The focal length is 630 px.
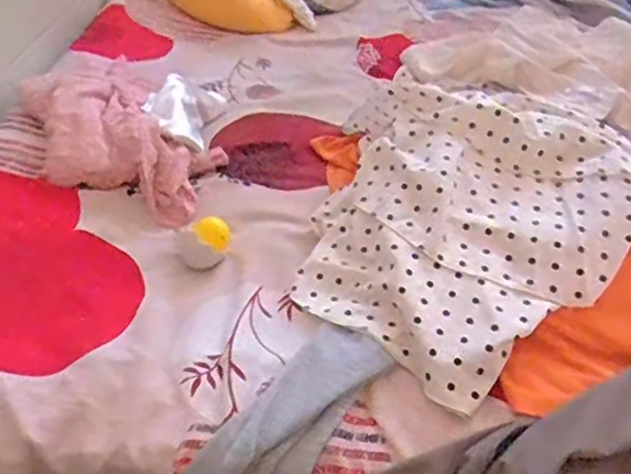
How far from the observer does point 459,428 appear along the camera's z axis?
0.619m

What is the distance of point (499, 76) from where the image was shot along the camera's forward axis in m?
1.080

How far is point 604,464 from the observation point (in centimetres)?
55.4

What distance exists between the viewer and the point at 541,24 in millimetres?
1349

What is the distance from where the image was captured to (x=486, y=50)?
1.094m

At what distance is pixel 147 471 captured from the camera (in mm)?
617

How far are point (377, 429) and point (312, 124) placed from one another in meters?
0.578

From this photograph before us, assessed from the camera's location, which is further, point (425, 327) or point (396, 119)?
point (396, 119)

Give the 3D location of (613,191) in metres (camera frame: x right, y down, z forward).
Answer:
(0.344, -0.053, 0.736)

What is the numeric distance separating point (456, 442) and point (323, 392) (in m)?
0.135

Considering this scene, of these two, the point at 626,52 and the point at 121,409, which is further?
the point at 626,52

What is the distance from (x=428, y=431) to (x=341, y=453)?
88mm

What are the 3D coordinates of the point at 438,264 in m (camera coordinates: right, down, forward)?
(0.136, 0.030, 0.702)

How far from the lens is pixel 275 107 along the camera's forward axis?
1120 millimetres

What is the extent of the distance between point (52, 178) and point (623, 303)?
726 mm

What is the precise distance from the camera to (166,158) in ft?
2.844

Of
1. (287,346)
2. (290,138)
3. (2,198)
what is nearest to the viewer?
(287,346)

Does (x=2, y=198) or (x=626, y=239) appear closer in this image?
(x=626, y=239)

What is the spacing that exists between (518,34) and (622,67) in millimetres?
325

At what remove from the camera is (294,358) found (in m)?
0.675

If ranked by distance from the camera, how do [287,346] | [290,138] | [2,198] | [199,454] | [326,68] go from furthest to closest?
[326,68] > [290,138] > [2,198] > [287,346] > [199,454]

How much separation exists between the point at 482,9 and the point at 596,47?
32.1 centimetres

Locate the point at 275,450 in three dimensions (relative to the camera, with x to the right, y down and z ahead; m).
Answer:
(-0.038, 0.203, 0.600)
